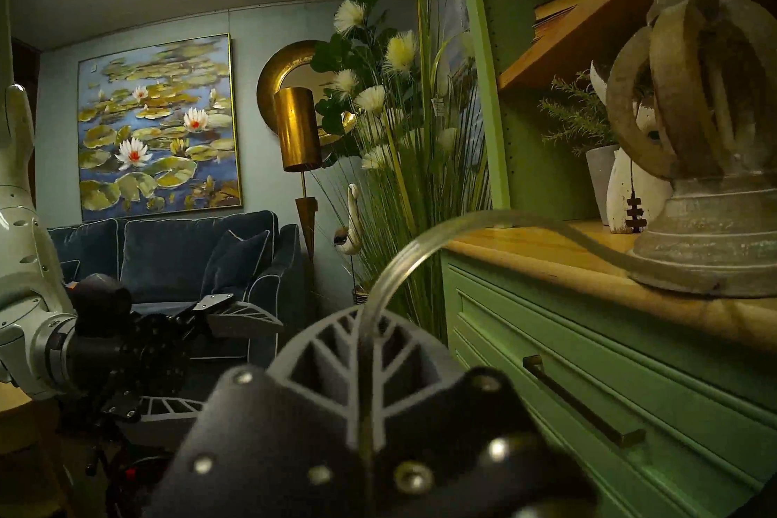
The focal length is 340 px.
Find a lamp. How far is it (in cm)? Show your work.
Position in the image: (294, 102)
Edge pixels: (291, 87), (313, 249)
Span in pixels = √((313 - 291)² + (249 - 87)²) = 163 px
Actual span ≈ 86.9 cm
Depth = focal length × actual span / span in pixels = 340 × 86.9 / 163 = 181.3 cm
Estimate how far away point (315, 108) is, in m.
1.859
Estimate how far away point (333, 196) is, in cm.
231.2
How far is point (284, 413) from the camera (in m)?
0.068
